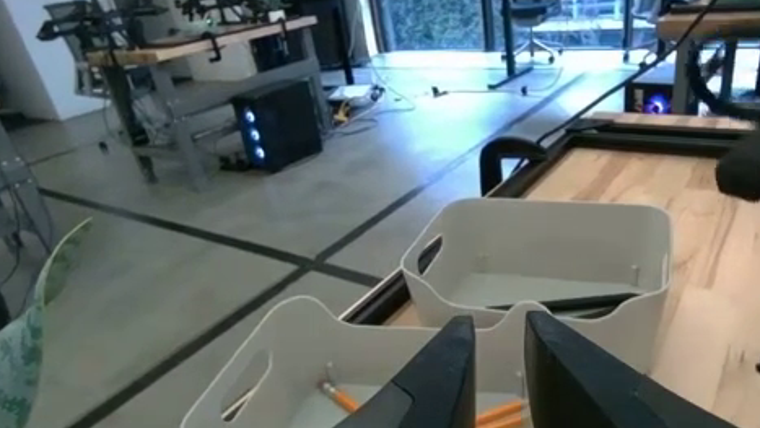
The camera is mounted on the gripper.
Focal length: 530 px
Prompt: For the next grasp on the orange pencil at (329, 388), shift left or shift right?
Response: Left.

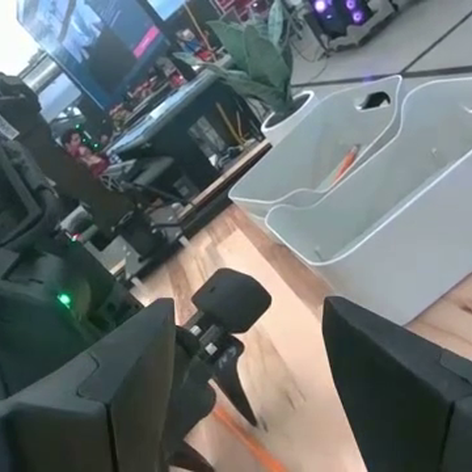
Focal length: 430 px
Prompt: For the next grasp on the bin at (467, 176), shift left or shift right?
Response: Right.

